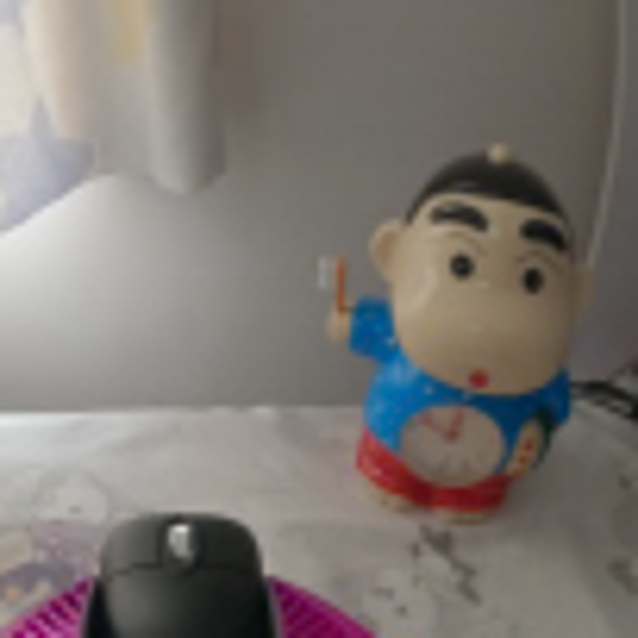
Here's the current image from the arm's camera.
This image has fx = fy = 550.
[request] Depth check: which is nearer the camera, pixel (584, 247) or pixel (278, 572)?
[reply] pixel (278, 572)
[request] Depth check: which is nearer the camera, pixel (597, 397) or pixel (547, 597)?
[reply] pixel (547, 597)
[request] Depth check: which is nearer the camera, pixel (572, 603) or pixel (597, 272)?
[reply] pixel (572, 603)
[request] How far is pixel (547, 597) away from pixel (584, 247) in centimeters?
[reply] 48.7
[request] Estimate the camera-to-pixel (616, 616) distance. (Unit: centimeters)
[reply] 28.1
